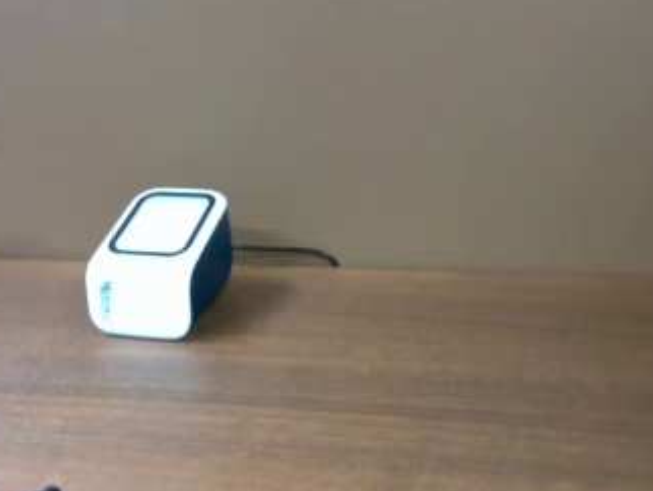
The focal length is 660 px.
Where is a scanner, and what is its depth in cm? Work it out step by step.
Position in the image: (159, 262)
Opposite edges: (90, 263), (230, 263)
Size in pixels = 230 - 90 = 140 px
Real size ~ 10.8 cm
Depth = focal length * real size / size in pixels = 660 * 10.8 / 140 = 50.9 cm
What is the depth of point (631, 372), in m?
0.463
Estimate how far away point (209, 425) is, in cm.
41.9
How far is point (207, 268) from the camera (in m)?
0.527
